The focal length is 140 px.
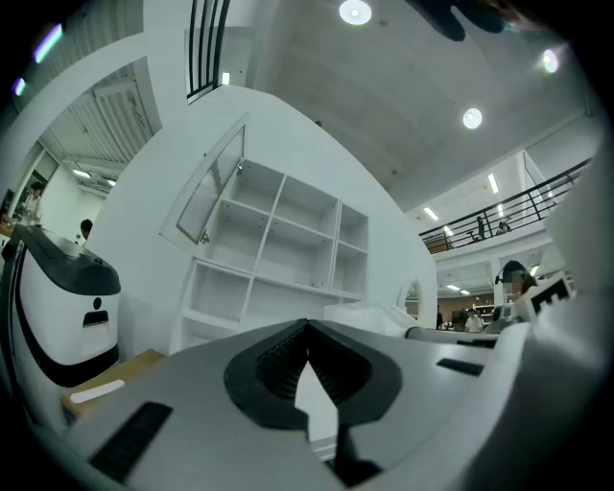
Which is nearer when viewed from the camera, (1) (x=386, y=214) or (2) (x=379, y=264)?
(2) (x=379, y=264)

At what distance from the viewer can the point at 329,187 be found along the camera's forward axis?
1354 mm

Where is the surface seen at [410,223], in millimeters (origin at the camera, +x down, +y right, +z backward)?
(-341, 1560, -1883)

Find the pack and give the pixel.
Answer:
(369, 315)

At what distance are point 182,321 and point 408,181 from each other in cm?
630.5

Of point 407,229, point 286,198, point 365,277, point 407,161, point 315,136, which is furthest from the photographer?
point 407,161

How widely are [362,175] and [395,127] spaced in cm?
323.0

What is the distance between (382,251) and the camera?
1420 mm

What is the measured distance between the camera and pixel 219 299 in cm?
75.3

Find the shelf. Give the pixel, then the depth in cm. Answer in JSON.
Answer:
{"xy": [277, 248], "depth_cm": 98.0}

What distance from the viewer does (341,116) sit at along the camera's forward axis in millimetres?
3110

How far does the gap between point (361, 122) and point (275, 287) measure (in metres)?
4.653

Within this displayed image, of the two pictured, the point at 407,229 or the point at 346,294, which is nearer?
the point at 346,294

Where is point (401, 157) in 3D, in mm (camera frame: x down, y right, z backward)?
(-2868, 3078, -3732)

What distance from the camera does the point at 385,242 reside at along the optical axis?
1478mm

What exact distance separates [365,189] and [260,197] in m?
1.243

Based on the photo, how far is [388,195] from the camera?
5.964 feet

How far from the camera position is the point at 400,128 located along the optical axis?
2.906 meters

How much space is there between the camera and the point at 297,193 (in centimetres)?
100.8
